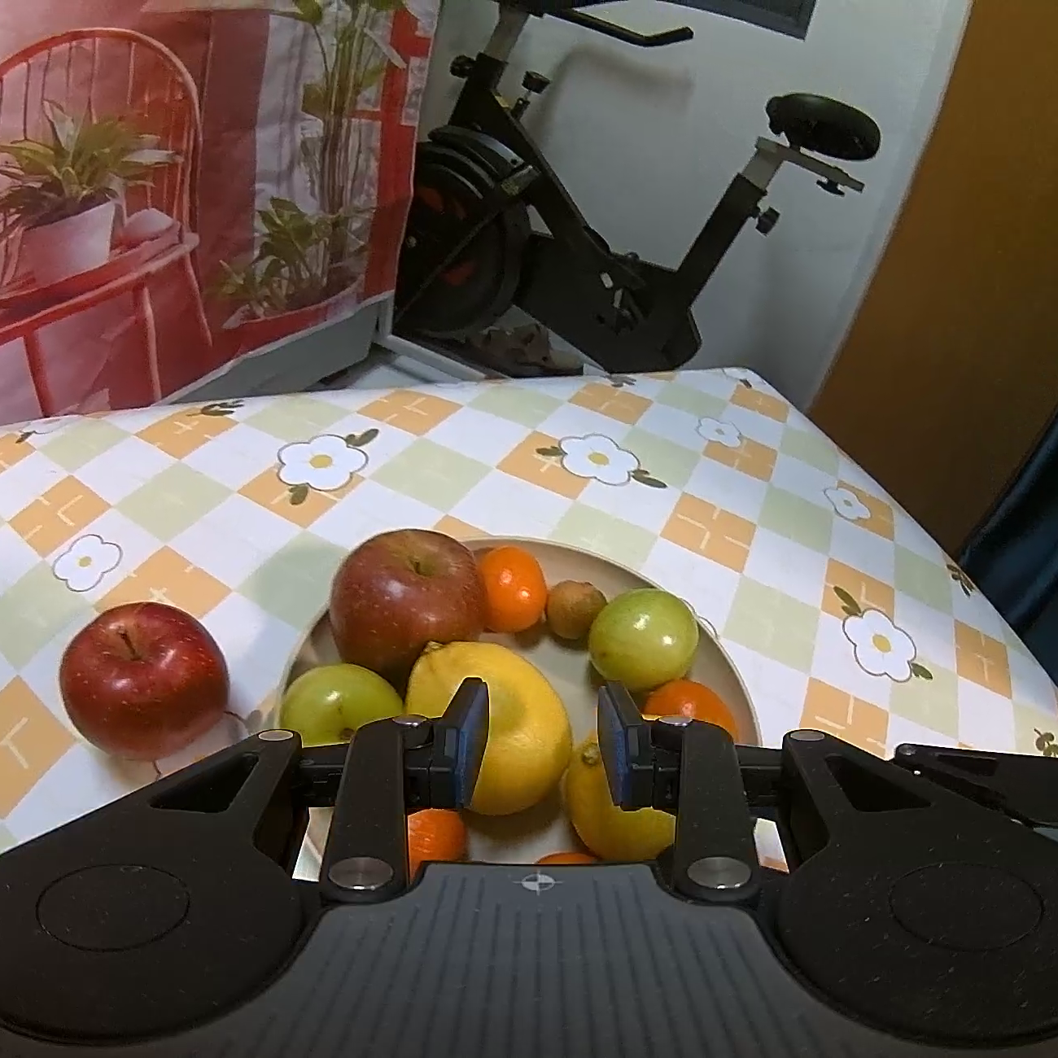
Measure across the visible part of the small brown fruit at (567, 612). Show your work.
True size ≈ 2.7 cm
Edges: (554, 633), (587, 583)
Size in the image = √((587 - 554)² + (633 - 583)²) = 60 px
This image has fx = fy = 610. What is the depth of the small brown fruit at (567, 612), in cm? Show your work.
Depth = focal length × true size / size in the image = 610 × 2.7 / 60 = 27.4 cm
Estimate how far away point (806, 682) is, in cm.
29.2
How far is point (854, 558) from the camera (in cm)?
37.4
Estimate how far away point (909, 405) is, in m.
0.696
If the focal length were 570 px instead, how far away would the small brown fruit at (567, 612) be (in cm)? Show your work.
Depth = focal length × true size / size in the image = 570 × 2.7 / 60 = 25.6 cm
